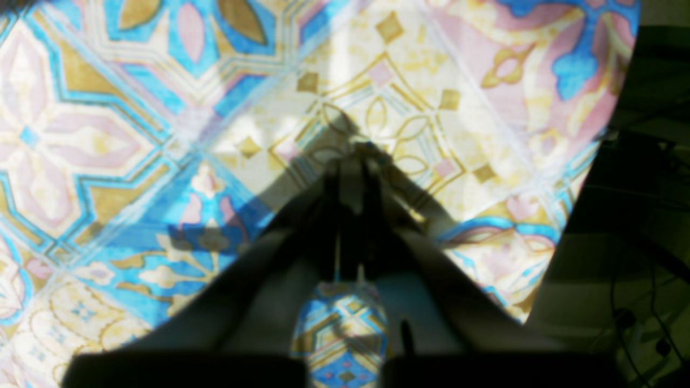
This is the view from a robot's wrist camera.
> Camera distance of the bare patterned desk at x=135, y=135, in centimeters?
11.0
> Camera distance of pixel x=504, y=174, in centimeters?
11.6
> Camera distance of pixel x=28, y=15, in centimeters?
9.4
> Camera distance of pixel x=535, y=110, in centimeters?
10.6
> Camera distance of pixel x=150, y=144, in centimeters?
11.1
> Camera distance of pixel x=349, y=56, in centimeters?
10.1
